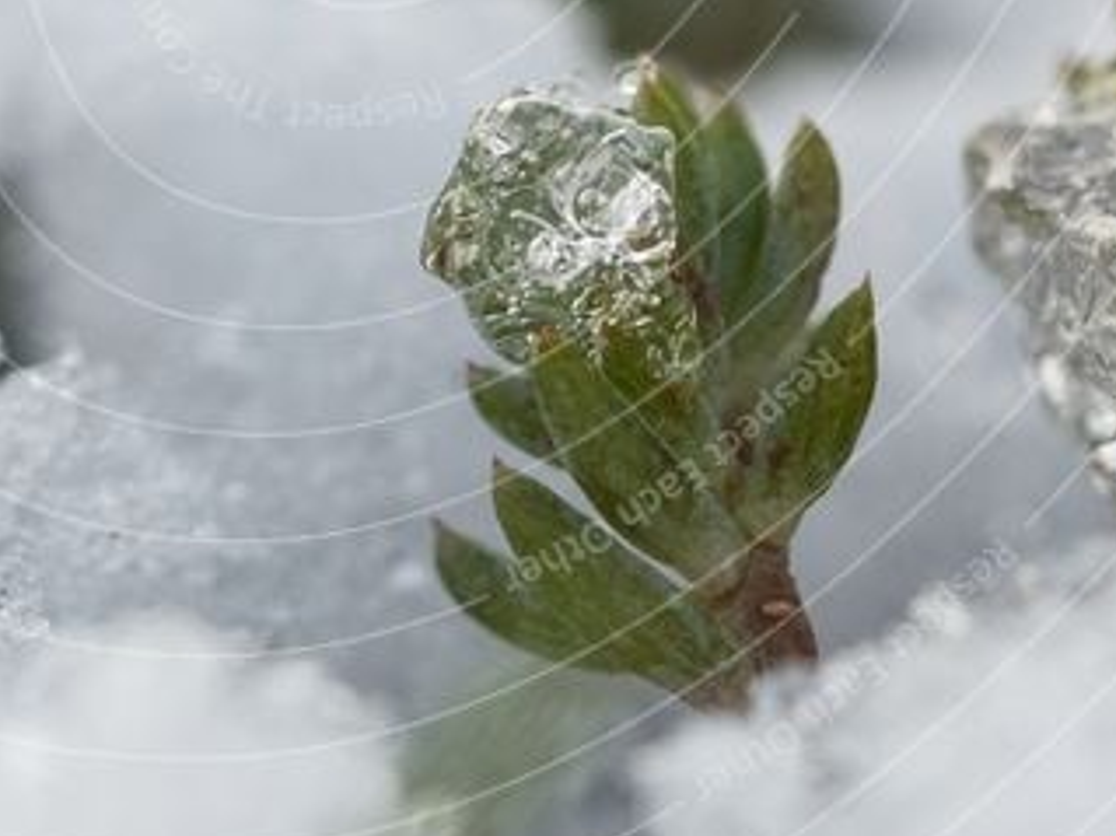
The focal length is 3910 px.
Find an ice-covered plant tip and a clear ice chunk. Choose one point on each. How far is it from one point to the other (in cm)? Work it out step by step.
Ice-covered plant tip: pixel (648, 383), depth ≈ 10.6 cm
Clear ice chunk: pixel (564, 229), depth ≈ 10.7 cm
Offset across the image ≈ 0.5 cm
Depth offset = 10.7 − 10.6 = 0.1 cm
Straight-line distance = √(offset across the image² + depth offset²) = √(0.5² + 0.1²) = 0.5 cm
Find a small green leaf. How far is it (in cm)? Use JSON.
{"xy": [582, 620], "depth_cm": 10.9}
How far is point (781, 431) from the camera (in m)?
0.107
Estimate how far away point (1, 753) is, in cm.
11.2
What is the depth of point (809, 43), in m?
0.141
